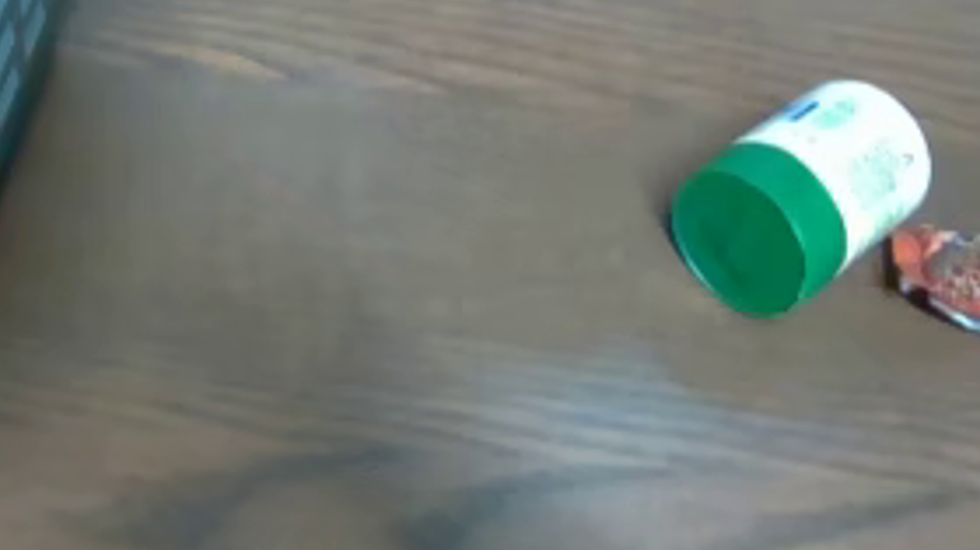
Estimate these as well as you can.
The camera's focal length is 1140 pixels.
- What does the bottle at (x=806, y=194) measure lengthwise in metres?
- 0.101 metres
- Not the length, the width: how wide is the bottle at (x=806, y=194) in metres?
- 0.062 metres
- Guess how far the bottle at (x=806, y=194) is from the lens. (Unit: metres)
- 0.418 metres
